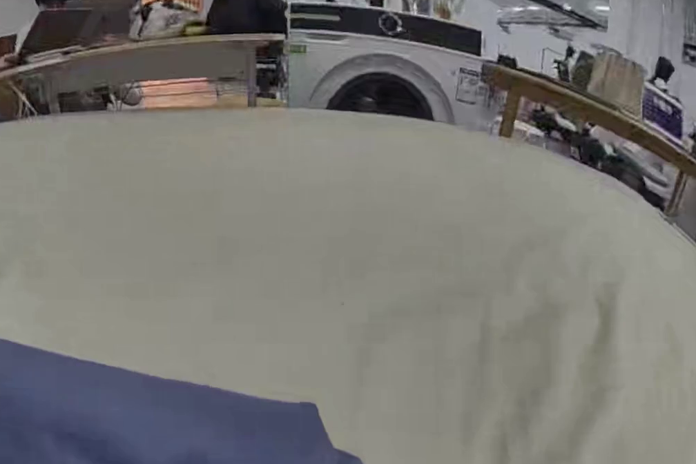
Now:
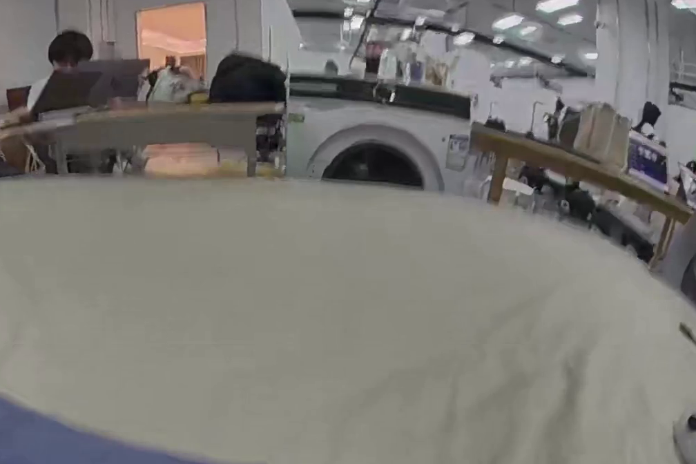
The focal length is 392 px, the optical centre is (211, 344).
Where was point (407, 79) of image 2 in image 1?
[414, 12]
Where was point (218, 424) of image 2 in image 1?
[230, 347]
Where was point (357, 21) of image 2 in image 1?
out of view
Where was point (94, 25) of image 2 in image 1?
out of view
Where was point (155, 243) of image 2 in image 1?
[154, 169]
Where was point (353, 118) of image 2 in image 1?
[358, 49]
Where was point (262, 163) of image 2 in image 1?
[262, 98]
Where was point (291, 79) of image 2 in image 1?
[291, 9]
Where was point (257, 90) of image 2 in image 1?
[255, 21]
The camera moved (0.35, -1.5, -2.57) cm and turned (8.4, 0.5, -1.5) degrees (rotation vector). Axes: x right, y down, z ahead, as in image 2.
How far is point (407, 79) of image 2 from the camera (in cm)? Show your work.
Match in image 1: (414, 12)
Lens distortion: too large to triangulate
Depth by eye ≈ 93.6 cm
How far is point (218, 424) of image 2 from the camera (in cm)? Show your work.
Match in image 1: (230, 347)
Lens distortion: small
Without the rotation = (230, 347) rotated by (-8.4, -0.5, 1.5) degrees = (226, 405)
Shift in y = 405 - 424 = -19 px
Pixels from centre = 405 - 344 = 61 px
Depth = (focal length × move down - pixels from centre × move ahead) / shift = (392 × (-1.5) - 61 × (-2.57)) / (-19) = (-588 - (-156.77)) / (-19) = -431.23 / (-19) = 22.7 cm
